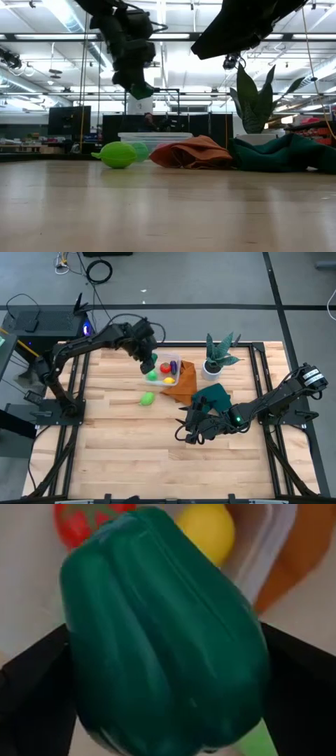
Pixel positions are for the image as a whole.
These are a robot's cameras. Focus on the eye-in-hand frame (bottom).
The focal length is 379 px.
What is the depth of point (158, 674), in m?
0.07
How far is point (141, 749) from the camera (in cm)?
7.1
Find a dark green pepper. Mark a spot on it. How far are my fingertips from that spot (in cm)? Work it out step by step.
Where the fingertips would meet: pixel (164, 642), depth ≈ 11.0 cm
Dark green pepper: pixel (162, 652), depth ≈ 7.0 cm
Ahead = object depth − fingertip depth = 7.0 − 11.0 = -4.0 cm
Right of the fingertips ≈ -0.4 cm
Down from the fingertips ≈ -0.5 cm
Total distance = √(ahead² + right² + down²) = √((-4.0)² + (-0.4)² + (-0.5)²) = 4.1 cm
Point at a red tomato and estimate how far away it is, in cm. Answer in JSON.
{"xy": [92, 504], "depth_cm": 22.4}
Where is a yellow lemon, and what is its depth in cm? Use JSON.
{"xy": [210, 527], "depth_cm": 24.1}
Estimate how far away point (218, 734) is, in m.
0.07
